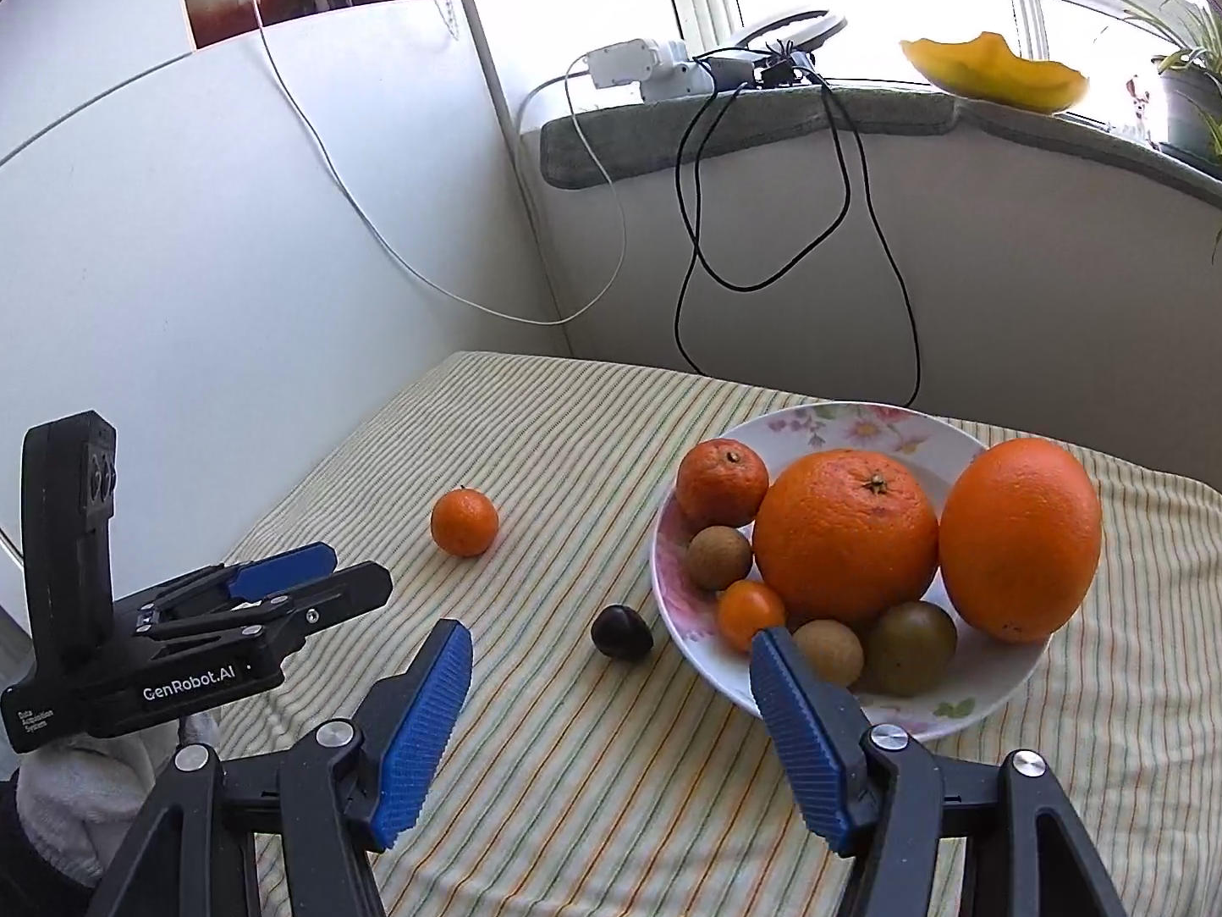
Counting pixel columns from the left edge, does the floral plate @ 865,422 come before the middle column?
Answer: no
Suppose a robot drags the floral plate @ 865,422 a little to the right. Relative to the image, is that toward the centre or away from the centre?
Answer: away from the centre
